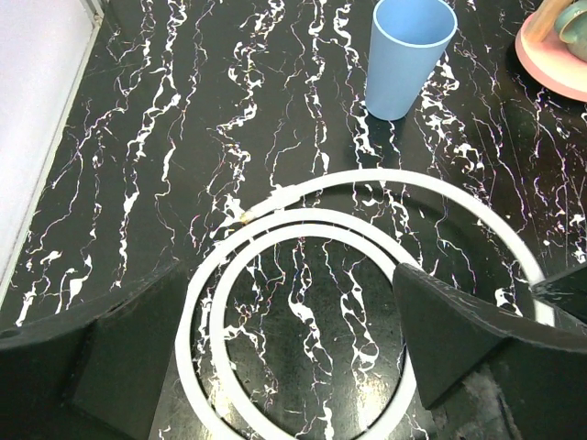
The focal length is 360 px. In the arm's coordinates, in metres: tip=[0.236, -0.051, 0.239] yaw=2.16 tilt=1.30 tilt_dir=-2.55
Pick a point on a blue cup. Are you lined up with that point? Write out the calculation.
Blue cup: at (413, 31)
Where the gripper would land if lowered vertically: (293, 339)
Error right in the picture ≈ 0.137 m
Error up in the picture ≈ 0.337 m
Picture right, in the arm's axes = (cos(yaw), sin(yaw)) = (cos(2.16), sin(2.16)) = (-0.556, 0.831)
Picture up, in the arm's axes = (-sin(yaw), cos(yaw)) = (-0.831, -0.556)
Move = error right × picture right + error up × picture up = 0.137 × (-0.556, 0.831) + 0.337 × (-0.831, -0.556) = (-0.356, -0.074) m
New position = tip + move = (0.236, -0.051) + (-0.356, -0.074) = (-0.120, -0.125) m
Length of the move = √((-0.356)² + (-0.074)²) = 0.364 m
Lined up (within 0.02 m)? 0.364 ≥ 0.02, so no
